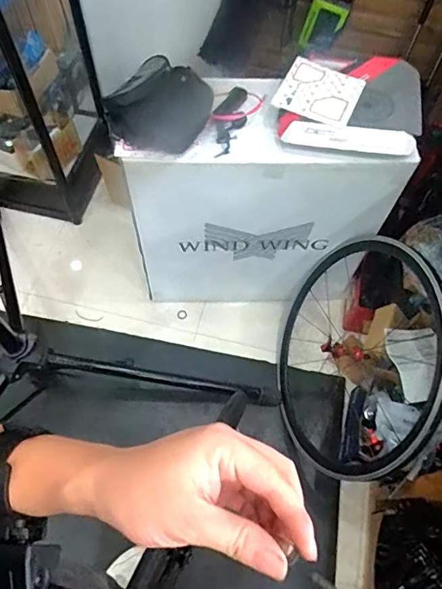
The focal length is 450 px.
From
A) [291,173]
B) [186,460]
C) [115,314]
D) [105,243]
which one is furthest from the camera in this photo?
[105,243]

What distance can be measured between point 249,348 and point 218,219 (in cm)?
50.2

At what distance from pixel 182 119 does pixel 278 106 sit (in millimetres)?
231

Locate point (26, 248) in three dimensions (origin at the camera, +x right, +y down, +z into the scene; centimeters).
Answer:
(-72.8, -17.0, 168.7)

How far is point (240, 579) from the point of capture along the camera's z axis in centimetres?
117.1

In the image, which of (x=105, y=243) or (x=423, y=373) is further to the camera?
(x=105, y=243)

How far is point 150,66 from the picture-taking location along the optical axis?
101.9 cm

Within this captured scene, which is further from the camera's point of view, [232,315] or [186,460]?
[232,315]

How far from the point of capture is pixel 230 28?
1353 millimetres

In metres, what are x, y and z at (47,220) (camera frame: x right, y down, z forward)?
(-0.677, -0.289, 1.764)

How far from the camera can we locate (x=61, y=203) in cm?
174.3

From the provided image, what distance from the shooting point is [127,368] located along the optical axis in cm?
137.7

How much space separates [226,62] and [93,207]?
78.0 centimetres

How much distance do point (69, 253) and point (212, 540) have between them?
160.1cm

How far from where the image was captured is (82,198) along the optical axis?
1771 mm

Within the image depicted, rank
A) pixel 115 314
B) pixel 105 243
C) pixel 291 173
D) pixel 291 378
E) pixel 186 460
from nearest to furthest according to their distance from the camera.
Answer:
pixel 186 460 → pixel 291 173 → pixel 291 378 → pixel 115 314 → pixel 105 243

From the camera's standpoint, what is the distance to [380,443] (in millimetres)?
1131

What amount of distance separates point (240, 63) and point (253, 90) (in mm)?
393

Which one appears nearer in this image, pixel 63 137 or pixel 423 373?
pixel 423 373

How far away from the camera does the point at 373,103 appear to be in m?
1.042

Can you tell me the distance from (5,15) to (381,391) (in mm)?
1419

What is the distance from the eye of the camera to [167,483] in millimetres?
262

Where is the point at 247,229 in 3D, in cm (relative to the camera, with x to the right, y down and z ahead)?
(7.5, -18.3, 127.1)
